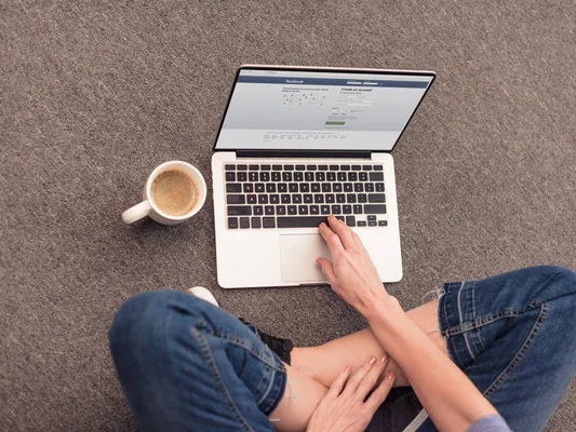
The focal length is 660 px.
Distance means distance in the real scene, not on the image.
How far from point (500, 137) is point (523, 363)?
1.55 feet

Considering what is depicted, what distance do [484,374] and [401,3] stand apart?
0.70 metres

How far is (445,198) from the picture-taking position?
1203 mm

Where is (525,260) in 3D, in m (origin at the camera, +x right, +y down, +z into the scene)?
(0.44, 0.08, 1.21)

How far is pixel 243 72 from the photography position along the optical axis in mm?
891

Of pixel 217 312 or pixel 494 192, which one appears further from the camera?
pixel 494 192

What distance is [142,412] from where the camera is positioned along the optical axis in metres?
0.89

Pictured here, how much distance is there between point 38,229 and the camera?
41.0 inches

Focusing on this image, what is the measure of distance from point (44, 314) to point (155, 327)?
10.5 inches

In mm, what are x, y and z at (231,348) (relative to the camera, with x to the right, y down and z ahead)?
(-76, 179, 892)

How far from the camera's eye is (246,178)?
1.07 m

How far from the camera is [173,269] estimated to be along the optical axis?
3.54 ft

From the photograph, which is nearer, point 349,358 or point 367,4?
point 349,358

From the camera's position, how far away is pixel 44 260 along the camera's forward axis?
1.04 m

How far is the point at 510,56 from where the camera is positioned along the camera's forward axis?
4.22 feet

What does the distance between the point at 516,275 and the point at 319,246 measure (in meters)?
0.31

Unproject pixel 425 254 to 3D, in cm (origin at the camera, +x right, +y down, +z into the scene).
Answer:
(25, 7, 118)

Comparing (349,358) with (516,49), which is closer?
(349,358)

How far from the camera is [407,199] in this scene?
1188mm

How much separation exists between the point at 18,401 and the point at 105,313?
178mm

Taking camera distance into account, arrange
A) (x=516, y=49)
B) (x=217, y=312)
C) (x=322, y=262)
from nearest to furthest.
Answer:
1. (x=217, y=312)
2. (x=322, y=262)
3. (x=516, y=49)

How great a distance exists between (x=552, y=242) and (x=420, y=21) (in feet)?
1.60

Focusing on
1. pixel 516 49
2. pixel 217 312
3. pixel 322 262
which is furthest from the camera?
pixel 516 49
